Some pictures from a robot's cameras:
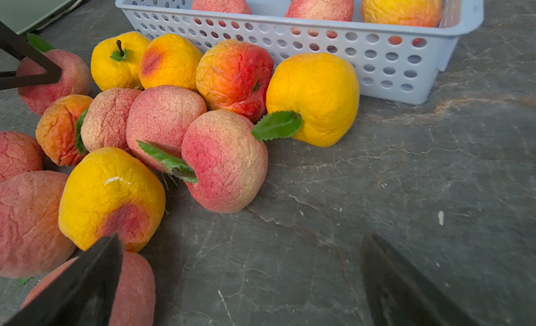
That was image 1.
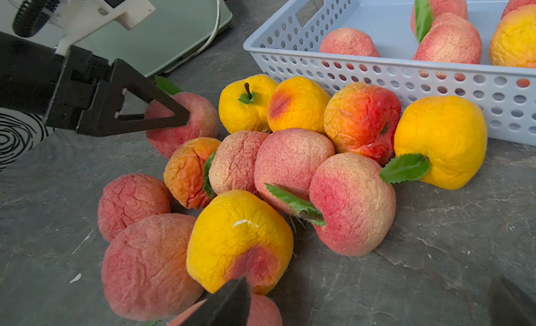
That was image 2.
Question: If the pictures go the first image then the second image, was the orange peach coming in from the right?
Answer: No.

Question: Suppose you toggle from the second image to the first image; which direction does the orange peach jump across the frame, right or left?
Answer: Left.

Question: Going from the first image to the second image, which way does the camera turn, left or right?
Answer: Left.

